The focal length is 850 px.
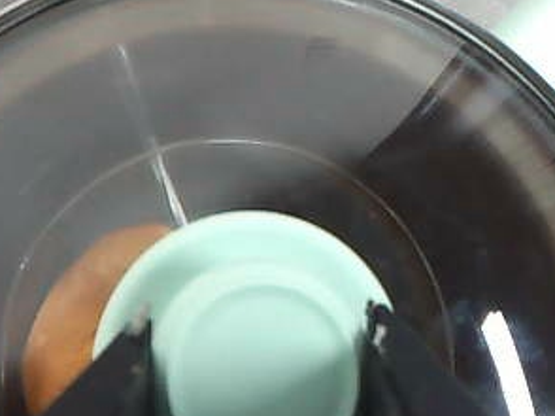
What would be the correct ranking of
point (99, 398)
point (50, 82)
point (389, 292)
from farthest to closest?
point (389, 292) > point (50, 82) > point (99, 398)

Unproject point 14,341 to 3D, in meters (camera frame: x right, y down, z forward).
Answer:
(-0.053, 0.027, 0.175)

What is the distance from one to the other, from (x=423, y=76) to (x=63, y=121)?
0.241ft

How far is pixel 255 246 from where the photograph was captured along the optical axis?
0.400ft

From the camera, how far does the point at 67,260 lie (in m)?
0.179

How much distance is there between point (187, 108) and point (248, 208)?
0.026 metres

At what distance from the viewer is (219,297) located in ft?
0.369

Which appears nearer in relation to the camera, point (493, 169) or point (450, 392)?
point (450, 392)

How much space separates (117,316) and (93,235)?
0.056 meters

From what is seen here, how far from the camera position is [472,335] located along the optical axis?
0.177 meters

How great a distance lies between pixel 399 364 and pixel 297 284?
17mm

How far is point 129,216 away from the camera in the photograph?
182 mm

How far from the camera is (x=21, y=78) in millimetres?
163

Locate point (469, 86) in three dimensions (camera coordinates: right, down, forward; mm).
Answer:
(38, -24, 171)

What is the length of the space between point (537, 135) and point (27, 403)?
11.4cm

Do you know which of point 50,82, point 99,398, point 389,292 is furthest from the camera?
point 389,292

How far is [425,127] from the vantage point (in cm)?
17.7

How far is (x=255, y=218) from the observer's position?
0.413 feet

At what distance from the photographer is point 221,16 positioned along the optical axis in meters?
0.168

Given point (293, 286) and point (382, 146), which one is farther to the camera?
point (382, 146)

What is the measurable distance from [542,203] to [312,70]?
2.08 inches

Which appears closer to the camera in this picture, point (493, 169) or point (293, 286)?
point (293, 286)

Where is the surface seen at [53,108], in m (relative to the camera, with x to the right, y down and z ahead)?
(-0.044, -0.020, 0.168)
